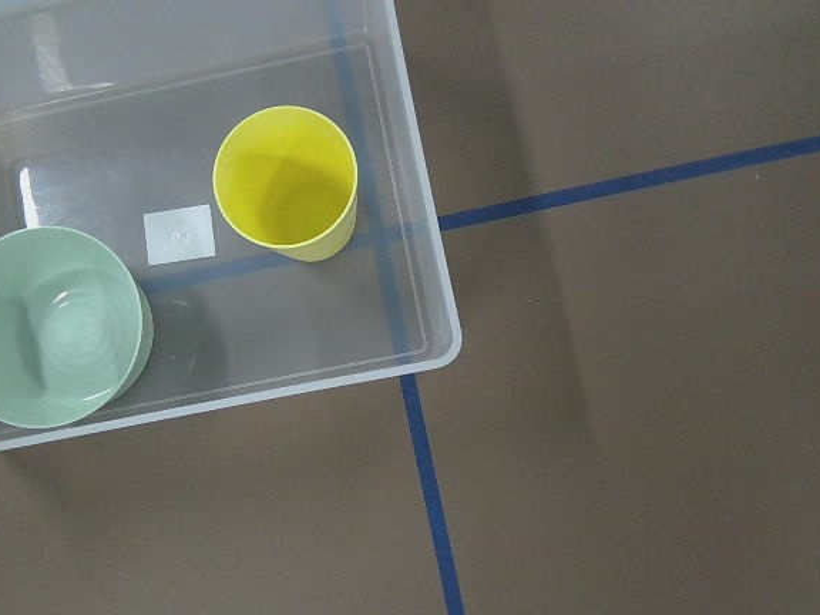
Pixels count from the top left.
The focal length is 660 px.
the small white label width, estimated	4.4 cm
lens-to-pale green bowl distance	42.9 cm
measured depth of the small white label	43.3 cm
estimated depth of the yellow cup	40.3 cm
